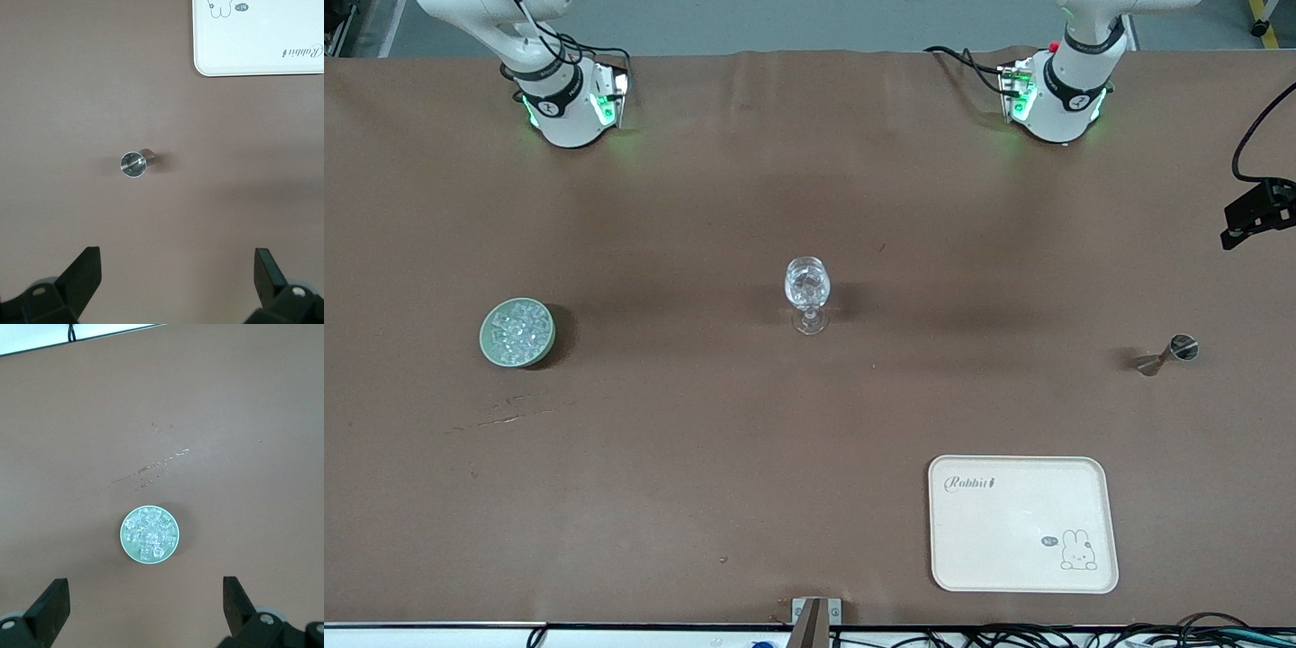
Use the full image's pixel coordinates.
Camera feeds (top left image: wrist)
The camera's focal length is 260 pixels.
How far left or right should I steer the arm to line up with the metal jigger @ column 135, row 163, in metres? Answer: 0.100 metres left.
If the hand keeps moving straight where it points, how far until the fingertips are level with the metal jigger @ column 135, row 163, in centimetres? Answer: About 33.5 centimetres.
